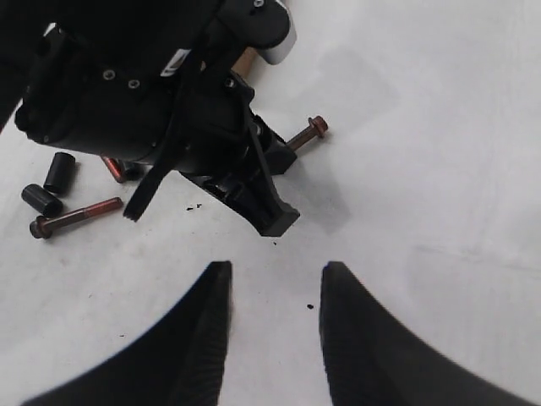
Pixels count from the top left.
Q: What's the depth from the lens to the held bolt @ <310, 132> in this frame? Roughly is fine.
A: roughly 14 in
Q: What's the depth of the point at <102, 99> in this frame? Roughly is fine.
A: roughly 7 in
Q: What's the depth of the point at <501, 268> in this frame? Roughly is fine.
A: roughly 11 in
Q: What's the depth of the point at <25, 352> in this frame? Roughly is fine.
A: roughly 12 in
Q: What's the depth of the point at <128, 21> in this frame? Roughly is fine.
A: roughly 6 in
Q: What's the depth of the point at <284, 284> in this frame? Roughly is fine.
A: roughly 12 in
